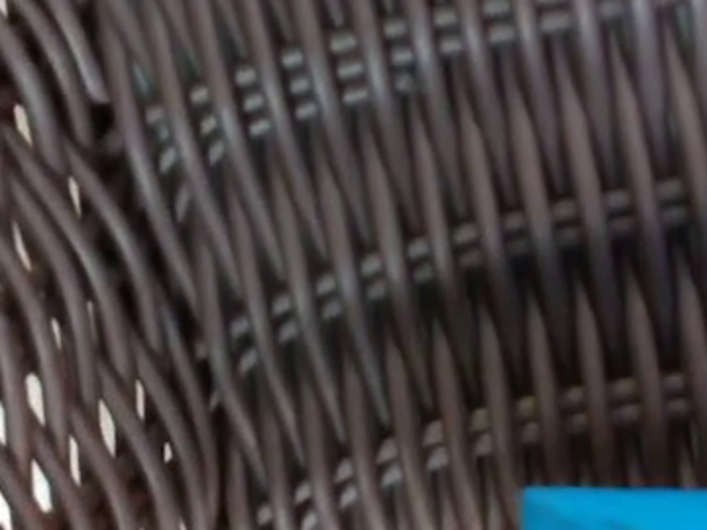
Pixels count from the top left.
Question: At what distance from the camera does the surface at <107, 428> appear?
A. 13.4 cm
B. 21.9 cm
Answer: A

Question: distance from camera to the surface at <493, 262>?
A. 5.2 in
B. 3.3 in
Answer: A

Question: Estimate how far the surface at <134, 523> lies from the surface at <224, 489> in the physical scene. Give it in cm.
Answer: 1.4 cm

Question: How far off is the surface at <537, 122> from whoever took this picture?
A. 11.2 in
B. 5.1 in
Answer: B

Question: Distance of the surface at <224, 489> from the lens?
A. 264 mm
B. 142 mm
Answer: B

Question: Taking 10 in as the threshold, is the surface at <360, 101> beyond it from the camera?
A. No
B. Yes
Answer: A

